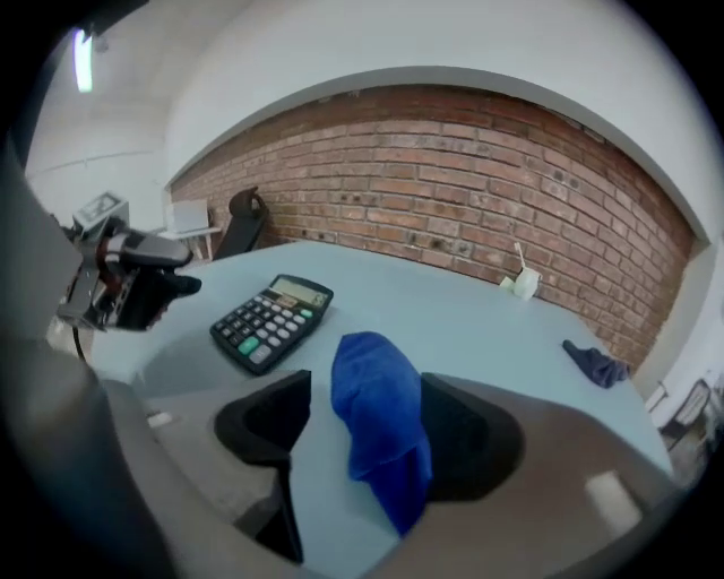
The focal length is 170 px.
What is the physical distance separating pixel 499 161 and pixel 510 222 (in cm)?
21.1

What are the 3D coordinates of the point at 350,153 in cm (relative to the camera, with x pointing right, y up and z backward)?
(-5.4, 55.4, -59.0)

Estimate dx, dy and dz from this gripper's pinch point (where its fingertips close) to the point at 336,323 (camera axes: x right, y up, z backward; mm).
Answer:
(-35, -2, -156)

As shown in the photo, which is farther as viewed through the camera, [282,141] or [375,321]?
[282,141]

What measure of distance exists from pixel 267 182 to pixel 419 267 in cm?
93.8

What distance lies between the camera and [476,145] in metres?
0.408

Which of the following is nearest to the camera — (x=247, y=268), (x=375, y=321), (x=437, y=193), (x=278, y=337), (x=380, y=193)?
(x=278, y=337)

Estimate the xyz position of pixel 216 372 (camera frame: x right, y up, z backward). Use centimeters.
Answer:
(-16.8, -9.6, -14.9)

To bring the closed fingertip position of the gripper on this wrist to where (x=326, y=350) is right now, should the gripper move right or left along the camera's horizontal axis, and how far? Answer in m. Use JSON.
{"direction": "left", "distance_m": 0.041}

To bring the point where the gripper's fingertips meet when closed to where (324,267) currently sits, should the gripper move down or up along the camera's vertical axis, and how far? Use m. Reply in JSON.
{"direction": "up", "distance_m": 0.115}

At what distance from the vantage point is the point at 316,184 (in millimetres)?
698

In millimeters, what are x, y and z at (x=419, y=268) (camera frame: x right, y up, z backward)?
(192, 70, -571)

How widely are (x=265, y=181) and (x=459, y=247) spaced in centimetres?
105.5

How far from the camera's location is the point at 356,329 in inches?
10.02

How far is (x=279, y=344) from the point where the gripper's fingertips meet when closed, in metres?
0.123

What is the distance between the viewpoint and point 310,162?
0.670 m

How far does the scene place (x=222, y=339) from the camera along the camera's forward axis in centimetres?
17.4

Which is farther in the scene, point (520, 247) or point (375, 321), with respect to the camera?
point (520, 247)

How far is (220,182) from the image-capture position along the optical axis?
1.007m

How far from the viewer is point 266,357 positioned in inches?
6.69

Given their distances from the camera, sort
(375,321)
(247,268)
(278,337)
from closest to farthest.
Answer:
(278,337) → (375,321) → (247,268)

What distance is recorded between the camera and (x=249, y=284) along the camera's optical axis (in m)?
0.339

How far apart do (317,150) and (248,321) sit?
80.0cm

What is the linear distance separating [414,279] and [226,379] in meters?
0.457

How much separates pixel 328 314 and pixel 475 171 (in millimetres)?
637

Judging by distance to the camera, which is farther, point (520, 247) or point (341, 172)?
point (341, 172)

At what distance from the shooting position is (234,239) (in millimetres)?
761
